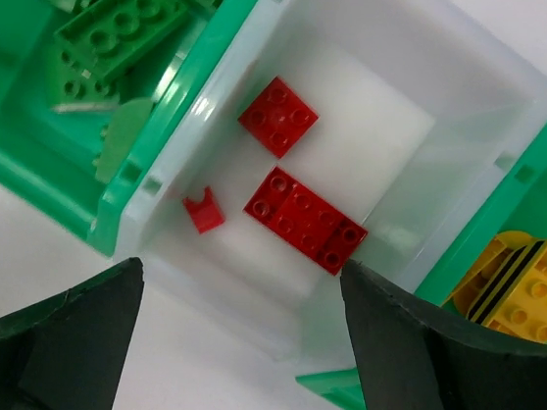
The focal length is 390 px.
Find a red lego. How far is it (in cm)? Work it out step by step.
Pixel: (277, 118)
Opposite edges: (256, 98), (299, 138)
Size in pixels = sqrt((299 - 256)^2 + (138 - 98)^2) = 59 px
Physical size ≈ 3.1 cm
Distance = focal length * physical size / size in pixels = 390 * 3.1 / 59 = 20.5 cm
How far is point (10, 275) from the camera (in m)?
0.242
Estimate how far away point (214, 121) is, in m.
0.153
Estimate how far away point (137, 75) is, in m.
0.214
